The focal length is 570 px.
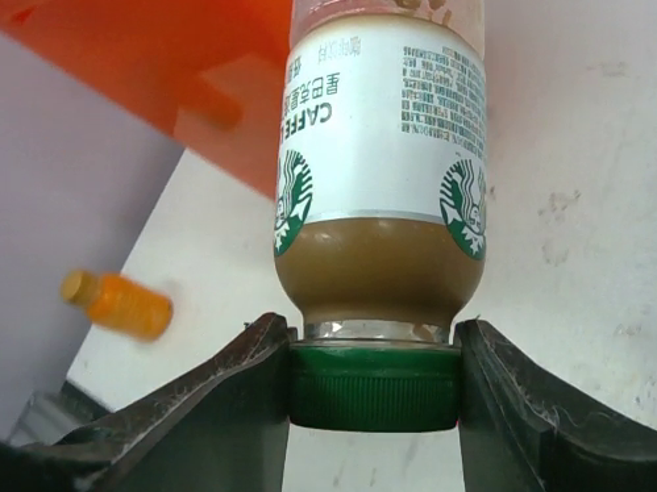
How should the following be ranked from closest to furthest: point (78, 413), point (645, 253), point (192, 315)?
point (645, 253) < point (192, 315) < point (78, 413)

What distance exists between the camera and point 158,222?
832mm

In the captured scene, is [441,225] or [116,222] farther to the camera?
[116,222]

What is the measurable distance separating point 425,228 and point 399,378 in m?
0.032

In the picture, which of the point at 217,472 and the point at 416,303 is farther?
the point at 416,303

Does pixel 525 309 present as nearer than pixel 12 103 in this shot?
Yes

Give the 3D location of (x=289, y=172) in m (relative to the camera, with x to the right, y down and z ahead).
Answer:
(-0.009, -0.017, 0.133)

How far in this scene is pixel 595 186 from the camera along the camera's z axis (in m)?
0.462

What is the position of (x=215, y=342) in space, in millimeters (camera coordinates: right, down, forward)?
(-125, 109, 659)

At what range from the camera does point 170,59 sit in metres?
0.425

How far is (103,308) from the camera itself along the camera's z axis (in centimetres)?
66.7

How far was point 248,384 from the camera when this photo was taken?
0.097 m

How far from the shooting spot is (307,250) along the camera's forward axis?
0.123m

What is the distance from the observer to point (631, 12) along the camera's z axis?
1.680 ft

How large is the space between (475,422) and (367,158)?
5.8 centimetres

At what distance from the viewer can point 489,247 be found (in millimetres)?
500

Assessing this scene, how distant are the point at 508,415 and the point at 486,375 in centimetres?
1.7

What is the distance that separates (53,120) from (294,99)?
74.4cm

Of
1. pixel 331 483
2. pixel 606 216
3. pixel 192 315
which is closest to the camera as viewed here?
pixel 606 216

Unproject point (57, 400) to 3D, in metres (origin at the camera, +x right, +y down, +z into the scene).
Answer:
(-0.363, 0.209, 0.803)

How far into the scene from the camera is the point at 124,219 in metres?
0.873

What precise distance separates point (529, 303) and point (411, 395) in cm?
36.9

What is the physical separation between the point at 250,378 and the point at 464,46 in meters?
0.092
